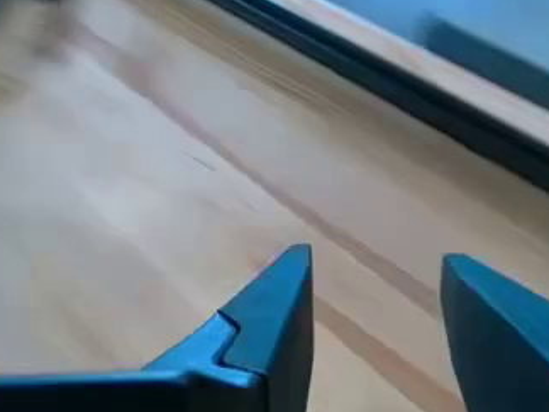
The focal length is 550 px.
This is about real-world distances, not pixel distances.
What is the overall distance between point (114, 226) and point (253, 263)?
12.0 centimetres

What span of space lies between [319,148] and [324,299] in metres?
0.102

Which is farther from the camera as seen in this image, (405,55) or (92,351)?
(92,351)

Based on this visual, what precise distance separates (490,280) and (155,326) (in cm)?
32.4

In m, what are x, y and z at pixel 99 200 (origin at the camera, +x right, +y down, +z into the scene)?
(-0.132, -0.005, 0.438)

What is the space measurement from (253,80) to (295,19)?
5.5cm

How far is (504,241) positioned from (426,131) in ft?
0.284

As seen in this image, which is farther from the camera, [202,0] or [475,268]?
[202,0]

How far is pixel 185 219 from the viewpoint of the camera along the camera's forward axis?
40.0cm

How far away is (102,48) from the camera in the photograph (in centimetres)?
49.2

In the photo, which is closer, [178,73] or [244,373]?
[244,373]

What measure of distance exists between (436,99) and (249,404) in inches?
12.29

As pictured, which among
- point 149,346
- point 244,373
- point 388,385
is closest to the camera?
point 244,373

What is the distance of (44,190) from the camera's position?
463 mm

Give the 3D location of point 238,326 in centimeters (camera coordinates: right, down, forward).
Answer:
(-0.4, 1.6, 7.4)

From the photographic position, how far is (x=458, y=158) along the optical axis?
33.2cm

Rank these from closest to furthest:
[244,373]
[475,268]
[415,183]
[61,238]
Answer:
1. [244,373]
2. [475,268]
3. [415,183]
4. [61,238]

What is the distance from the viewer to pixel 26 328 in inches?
16.79

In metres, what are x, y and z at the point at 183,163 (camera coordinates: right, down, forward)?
(-0.065, -0.032, 0.416)

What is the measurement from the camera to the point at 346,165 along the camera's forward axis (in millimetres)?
362

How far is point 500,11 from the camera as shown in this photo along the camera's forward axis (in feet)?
4.179

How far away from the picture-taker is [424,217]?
32.9cm

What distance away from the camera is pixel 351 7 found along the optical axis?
4.769 ft
